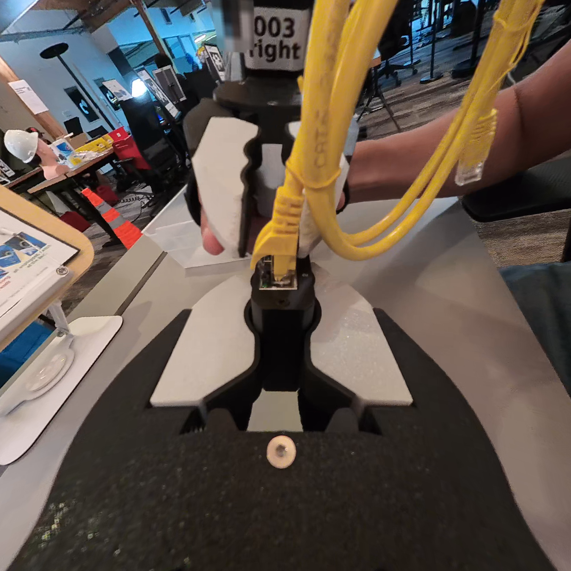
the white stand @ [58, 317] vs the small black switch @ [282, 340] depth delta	30.9 cm
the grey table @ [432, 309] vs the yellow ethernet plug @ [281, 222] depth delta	18.2 cm
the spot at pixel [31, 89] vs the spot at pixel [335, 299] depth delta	388.6 cm
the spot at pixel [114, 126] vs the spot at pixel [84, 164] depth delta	285.5 cm
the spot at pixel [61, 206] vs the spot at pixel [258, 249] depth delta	373.0 cm
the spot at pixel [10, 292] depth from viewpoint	30.0 cm
